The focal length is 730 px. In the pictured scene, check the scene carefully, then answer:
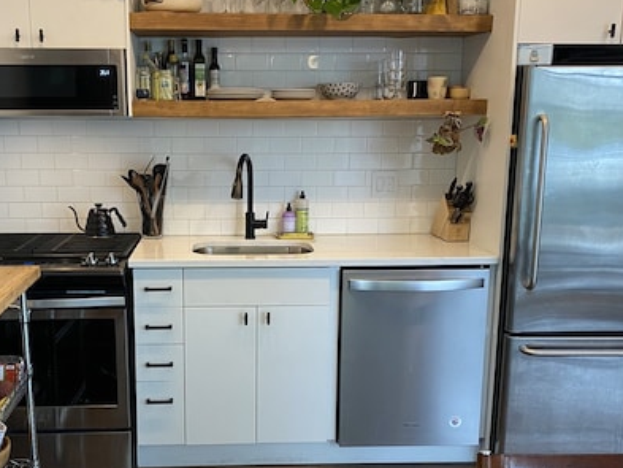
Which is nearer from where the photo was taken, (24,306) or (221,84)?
(24,306)

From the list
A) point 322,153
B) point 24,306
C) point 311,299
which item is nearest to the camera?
point 24,306

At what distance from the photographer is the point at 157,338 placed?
9.70ft

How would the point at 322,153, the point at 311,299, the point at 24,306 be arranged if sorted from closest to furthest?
the point at 24,306
the point at 311,299
the point at 322,153

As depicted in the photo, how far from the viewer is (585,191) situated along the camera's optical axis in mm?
2917

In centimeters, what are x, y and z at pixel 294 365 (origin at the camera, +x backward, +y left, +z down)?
(-304, 7, 56)

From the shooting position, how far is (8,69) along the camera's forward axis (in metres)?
2.96

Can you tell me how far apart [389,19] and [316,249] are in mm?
1010

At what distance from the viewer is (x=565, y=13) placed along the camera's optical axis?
2.98 meters

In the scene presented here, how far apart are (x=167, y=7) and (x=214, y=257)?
3.46 ft

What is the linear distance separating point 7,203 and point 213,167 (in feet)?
3.27

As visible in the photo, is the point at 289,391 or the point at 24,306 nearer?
the point at 24,306

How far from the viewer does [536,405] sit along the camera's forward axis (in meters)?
3.06

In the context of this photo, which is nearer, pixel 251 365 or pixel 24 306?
pixel 24 306

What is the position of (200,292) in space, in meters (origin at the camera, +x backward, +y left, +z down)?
(-2.95, 0.46, 0.24)

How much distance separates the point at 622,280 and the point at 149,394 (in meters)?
1.98

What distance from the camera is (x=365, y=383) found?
3.06m

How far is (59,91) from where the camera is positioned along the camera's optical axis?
9.83 ft

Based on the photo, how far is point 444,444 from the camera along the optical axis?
3.17 m

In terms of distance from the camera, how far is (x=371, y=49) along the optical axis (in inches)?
138

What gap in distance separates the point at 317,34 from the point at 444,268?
113 cm

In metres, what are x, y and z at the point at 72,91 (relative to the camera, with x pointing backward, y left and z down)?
(-3.00, 0.99, -0.59)

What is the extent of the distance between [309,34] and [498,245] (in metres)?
1.19
